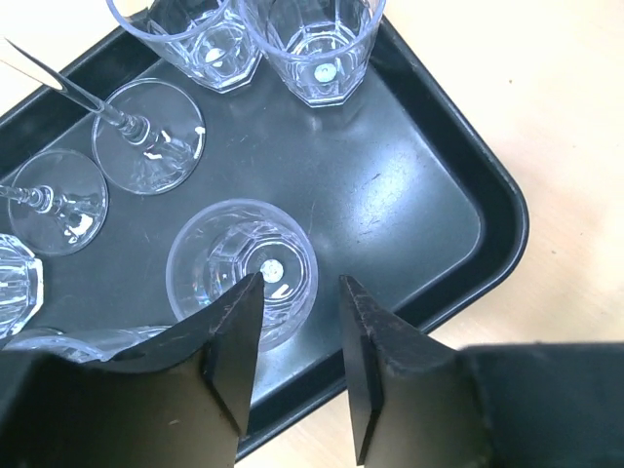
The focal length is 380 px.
**Question:** I want to know how far the spot at (235, 216) is from the camera.
**Answer:** around 22.5 cm

**Question:** What's the depth to the spot at (160, 203)?
**Answer:** around 23.5 cm

**Question:** What's the z-distance of the spot at (530, 212) from the camera?
**Answer:** around 21.2 cm

**Question:** Estimate the distance that separates the spot at (479, 261) and the spot at (75, 190).
**Answer:** around 24.7 cm

**Question:** the camera and the spot at (75, 190) more than 14 cm apart? Reply YES or NO.
**Answer:** YES

**Question:** Measure the spot at (160, 203) to the spot at (497, 137), straight line.
**Answer:** around 20.3 cm

